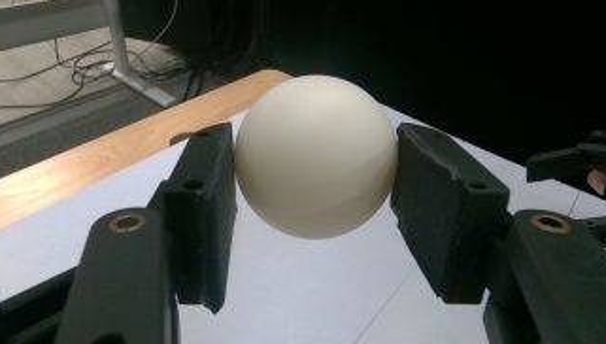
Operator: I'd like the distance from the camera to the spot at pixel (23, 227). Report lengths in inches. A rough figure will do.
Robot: It's roughly 14 inches from the lens.
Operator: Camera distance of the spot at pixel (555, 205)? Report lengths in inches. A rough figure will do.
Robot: It's 19 inches away.
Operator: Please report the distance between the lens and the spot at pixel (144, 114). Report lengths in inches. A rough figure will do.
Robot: I'd estimate 70 inches.
